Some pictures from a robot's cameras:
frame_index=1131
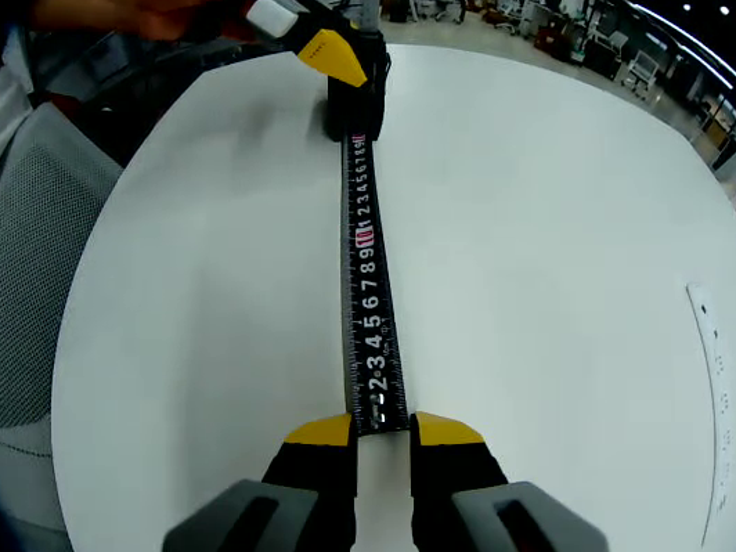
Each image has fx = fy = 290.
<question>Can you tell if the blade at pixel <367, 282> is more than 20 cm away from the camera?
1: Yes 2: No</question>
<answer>2: No</answer>
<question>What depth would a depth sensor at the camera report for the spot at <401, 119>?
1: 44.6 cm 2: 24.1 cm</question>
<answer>2: 24.1 cm</answer>
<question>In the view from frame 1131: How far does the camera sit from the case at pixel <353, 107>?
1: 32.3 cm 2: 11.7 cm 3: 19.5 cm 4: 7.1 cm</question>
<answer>3: 19.5 cm</answer>
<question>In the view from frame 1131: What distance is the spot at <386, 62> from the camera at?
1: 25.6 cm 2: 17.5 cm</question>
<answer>2: 17.5 cm</answer>
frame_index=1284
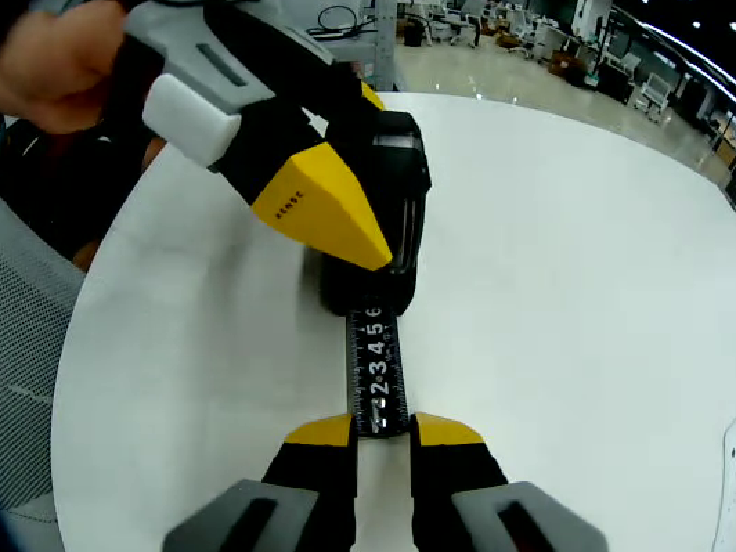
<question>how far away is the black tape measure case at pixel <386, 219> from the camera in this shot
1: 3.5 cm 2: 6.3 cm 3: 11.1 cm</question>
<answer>3: 11.1 cm</answer>
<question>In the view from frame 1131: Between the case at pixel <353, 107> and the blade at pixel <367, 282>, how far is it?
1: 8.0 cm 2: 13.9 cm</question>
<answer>2: 13.9 cm</answer>
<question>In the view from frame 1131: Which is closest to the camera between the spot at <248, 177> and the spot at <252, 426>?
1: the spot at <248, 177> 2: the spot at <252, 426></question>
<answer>2: the spot at <252, 426></answer>
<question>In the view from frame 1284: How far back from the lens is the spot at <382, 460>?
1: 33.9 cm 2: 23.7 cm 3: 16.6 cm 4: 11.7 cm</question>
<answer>4: 11.7 cm</answer>
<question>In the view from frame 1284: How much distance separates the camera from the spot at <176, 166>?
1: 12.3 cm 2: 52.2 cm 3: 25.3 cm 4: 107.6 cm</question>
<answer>3: 25.3 cm</answer>
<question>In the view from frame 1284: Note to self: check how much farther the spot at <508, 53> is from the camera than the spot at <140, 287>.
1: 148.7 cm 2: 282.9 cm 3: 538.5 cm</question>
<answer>2: 282.9 cm</answer>
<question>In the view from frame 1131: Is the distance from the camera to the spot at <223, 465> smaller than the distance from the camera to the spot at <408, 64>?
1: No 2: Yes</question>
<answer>2: Yes</answer>
